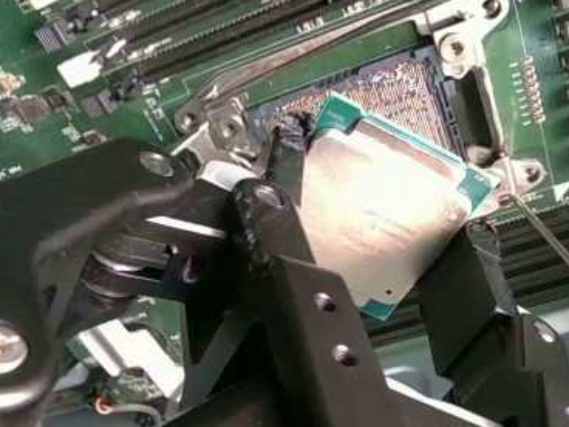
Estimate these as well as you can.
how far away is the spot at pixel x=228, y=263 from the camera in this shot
Approximately 11.3 centimeters.
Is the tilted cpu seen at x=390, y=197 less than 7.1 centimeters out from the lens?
No.
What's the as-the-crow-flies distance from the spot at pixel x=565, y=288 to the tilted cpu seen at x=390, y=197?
Approximately 11.3 centimeters.
